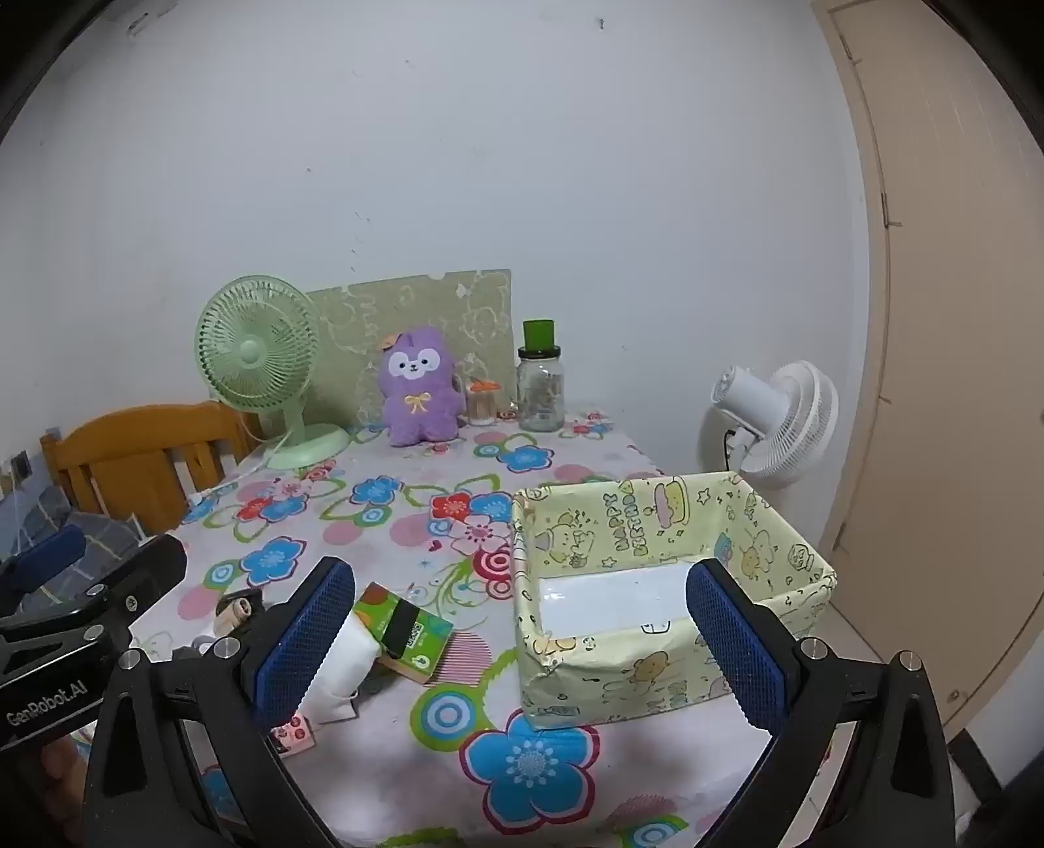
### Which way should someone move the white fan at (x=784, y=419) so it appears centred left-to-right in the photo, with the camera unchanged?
Left

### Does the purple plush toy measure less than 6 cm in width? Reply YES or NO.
NO

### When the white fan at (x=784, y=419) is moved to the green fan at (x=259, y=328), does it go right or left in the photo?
Left

